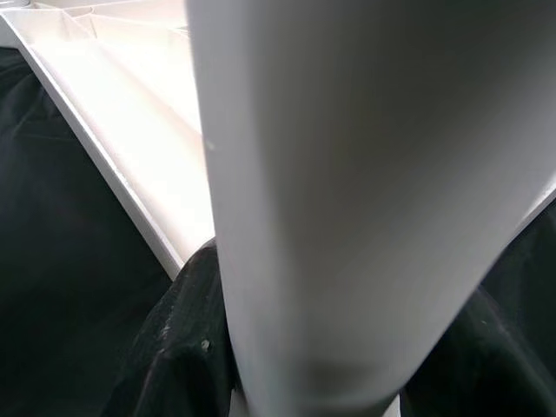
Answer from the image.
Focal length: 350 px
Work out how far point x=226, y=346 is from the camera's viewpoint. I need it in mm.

I'd say 61 millimetres.

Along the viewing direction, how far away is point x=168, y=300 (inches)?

I'd say 2.5 inches.

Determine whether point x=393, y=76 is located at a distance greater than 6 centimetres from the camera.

no

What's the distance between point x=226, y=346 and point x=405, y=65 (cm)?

About 5.2 centimetres, straight-line.

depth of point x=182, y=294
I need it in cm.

It's about 6.4 centimetres away.

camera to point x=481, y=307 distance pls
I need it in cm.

6.3 centimetres, roughly.

